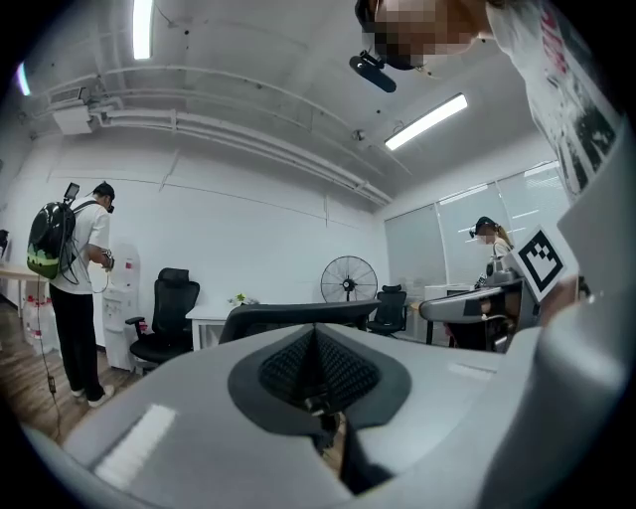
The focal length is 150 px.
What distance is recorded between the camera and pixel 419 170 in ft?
8.559

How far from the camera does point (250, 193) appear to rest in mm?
2015

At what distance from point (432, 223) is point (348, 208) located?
171.9cm

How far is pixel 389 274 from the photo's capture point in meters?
2.987

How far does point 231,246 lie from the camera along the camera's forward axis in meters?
1.742

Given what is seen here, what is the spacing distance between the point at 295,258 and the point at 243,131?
1.856m

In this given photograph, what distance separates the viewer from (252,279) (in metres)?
1.814

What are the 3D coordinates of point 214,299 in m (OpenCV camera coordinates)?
(-1.190, 0.574, 1.518)

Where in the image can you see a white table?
(206, 314)

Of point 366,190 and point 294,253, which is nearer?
point 294,253

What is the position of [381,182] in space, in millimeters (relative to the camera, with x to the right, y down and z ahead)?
(1673, -1751, 3427)

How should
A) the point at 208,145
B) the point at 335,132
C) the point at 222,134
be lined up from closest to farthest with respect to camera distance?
the point at 222,134 → the point at 208,145 → the point at 335,132

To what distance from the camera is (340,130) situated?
2.516m

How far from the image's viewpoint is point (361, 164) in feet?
10.549

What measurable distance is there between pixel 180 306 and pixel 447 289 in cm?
279.9

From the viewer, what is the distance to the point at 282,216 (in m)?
2.229

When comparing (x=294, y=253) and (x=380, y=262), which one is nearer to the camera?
(x=294, y=253)

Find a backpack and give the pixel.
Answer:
(47, 239)

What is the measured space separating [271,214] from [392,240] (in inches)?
99.03
